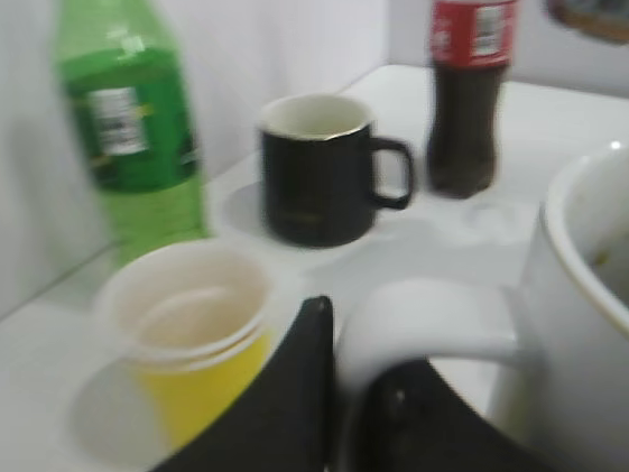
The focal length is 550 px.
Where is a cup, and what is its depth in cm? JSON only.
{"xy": [322, 199], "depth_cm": 37.1}
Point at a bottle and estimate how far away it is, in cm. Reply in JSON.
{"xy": [117, 53], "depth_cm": 25.1}
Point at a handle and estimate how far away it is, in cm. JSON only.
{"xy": [401, 203], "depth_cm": 38.9}
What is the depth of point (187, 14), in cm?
41.3
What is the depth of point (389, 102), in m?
0.63
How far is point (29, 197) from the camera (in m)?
0.33
